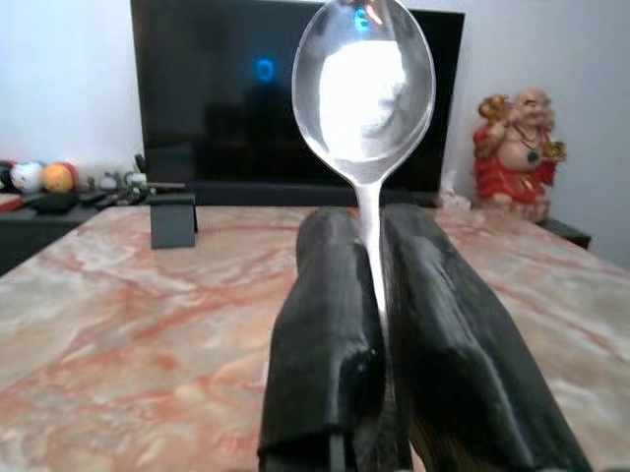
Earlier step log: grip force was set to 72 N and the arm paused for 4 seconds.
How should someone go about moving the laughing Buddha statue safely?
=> Lift it with both hands supporting its base, and avoid pulling on the parts that stick out.
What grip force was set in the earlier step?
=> The grip force was set to 72 N.
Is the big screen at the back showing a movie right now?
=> No, the screen is dark apart from some reflections.
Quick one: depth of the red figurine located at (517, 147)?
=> 1374 millimetres
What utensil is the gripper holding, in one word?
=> Spoon
